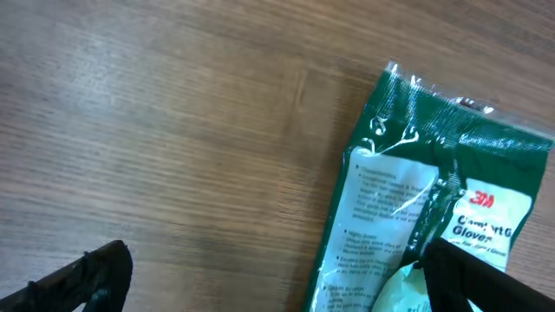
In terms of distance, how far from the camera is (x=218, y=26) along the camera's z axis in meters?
0.135

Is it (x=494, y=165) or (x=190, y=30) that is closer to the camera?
(x=190, y=30)

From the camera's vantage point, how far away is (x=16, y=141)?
125 millimetres

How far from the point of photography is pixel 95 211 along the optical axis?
0.136 meters

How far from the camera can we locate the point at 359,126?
0.148 metres

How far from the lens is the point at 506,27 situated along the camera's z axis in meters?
0.166

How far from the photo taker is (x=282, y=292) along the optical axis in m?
0.162

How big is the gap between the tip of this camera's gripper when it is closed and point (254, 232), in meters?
0.060

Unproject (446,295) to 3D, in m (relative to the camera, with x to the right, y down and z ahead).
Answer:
(0.047, 0.039, 0.078)

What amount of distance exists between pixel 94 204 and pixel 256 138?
8.5 cm

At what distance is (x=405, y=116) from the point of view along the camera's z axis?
15.0cm

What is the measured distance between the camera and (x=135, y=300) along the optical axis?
0.478ft

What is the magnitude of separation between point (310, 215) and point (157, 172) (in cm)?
8.4

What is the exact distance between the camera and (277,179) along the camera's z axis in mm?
152

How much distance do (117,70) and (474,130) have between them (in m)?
0.193

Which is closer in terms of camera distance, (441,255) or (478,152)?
(441,255)

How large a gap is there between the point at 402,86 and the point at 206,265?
140 millimetres

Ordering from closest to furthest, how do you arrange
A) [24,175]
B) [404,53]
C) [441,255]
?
[441,255], [24,175], [404,53]

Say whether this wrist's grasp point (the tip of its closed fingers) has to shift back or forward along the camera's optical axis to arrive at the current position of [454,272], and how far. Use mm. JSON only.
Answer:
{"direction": "back", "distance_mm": 22}

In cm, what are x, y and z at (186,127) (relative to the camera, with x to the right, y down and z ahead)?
(-4.5, -1.4, 13.9)

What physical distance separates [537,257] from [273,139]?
212mm

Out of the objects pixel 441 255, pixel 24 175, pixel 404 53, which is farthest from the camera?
pixel 404 53

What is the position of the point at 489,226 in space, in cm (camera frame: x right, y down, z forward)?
(12.7, 4.2, 16.7)

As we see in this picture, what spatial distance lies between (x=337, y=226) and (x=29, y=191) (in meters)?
0.149

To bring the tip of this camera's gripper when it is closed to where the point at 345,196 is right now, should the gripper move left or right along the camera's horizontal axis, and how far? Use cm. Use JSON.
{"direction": "right", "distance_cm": 3.6}

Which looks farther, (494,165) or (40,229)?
(494,165)

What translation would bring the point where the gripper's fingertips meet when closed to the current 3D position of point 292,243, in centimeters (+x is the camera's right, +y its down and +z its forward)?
(0.9, 1.5, 6.3)
